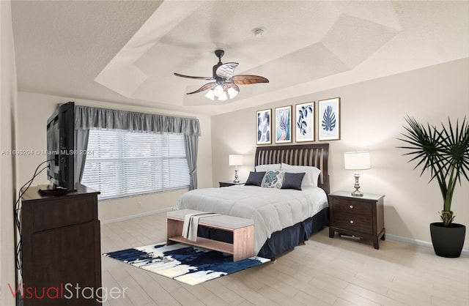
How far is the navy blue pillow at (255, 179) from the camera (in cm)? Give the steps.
Edges: (244, 184), (265, 172)
True span ≈ 46.1 cm
Span in pixels = √((265 - 244)² + (184 - 172)²) = 24 px
Focal length ≈ 250 px
Distance from the camera = focal length × true span / span in pixels = 250 × 46.1 / 24 = 480.2 cm
